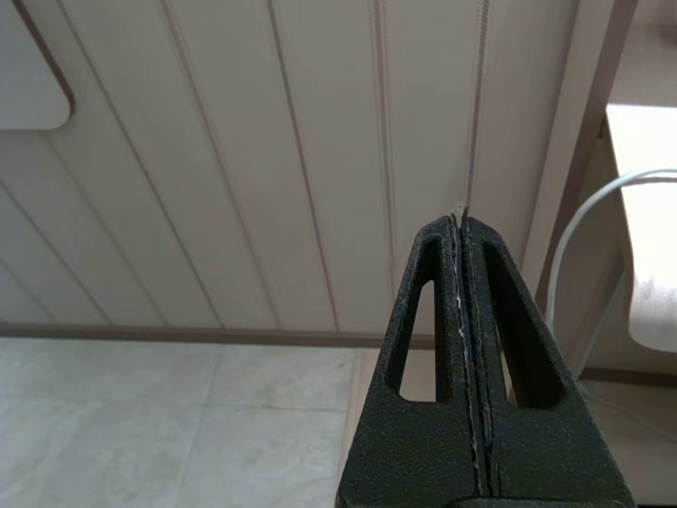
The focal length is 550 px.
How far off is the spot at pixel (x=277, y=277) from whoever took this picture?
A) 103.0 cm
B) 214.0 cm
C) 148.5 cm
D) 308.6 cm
A
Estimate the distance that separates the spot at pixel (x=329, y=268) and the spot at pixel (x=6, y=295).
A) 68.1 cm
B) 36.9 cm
A
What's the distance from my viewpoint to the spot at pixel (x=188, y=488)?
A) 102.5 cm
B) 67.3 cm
A
